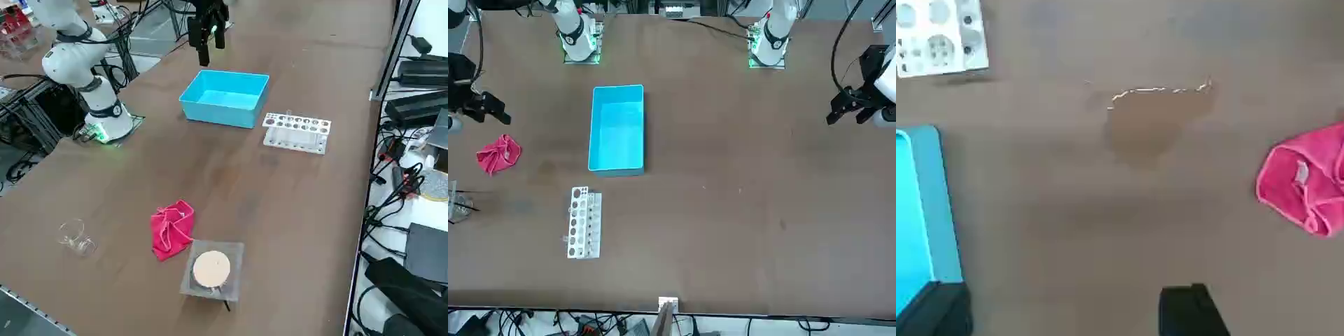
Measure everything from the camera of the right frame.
Question: Could you estimate how far the point at <1010, 149> is from the camera (m)? Reply in plain English.
Answer: Depth: 0.548 m.

Question: Could you estimate how far the point at <982, 184> is from the camera (m)? Reply in plain English.
Answer: Depth: 0.557 m.

Question: Could you estimate how far the spilled liquid at pixel <1157, 114> is from the camera (m)? Reply in plain English.
Answer: Depth: 0.544 m.

Question: Could you estimate how far the point at <1330, 151> is from the camera (m)? Reply in plain English.
Answer: Depth: 0.552 m.

Question: Could you estimate how far the point at <1091, 173> is from the camera (m)? Reply in plain English.
Answer: Depth: 0.559 m.

Question: Could you estimate how far the point at <1167, 56> is from the camera (m)? Reply in plain English.
Answer: Depth: 0.528 m.

Question: What's the distance to the point at <926, 138> from the camera position (m)? Reply in plain English.
Answer: Close to 0.495 m.

